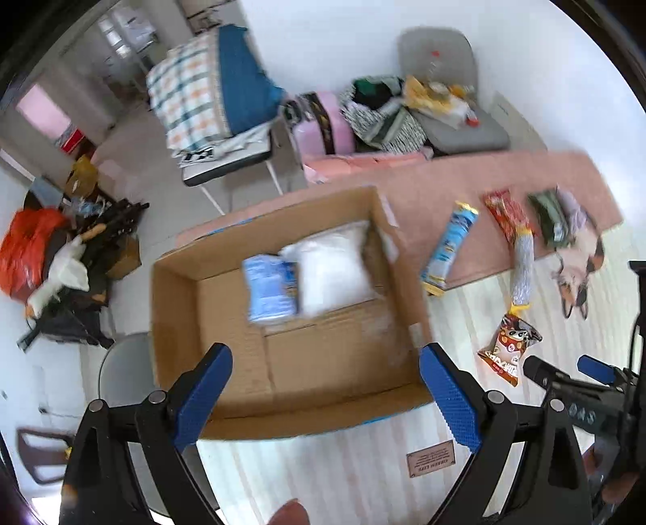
the blue stick pack at <450, 246> camera range (millimeters)	339
the red packet at <507, 214> distance from viewpoint (millimeters)	330
distant one of the pink cloth at <464, 182>, the white bag at <333, 273>	pink cloth
camera depth of the open cardboard box at <178, 323> (millimeters)	330
camera proximity the pink suitcase at <323, 129> vs the blue packet at <269, 293>	blue packet
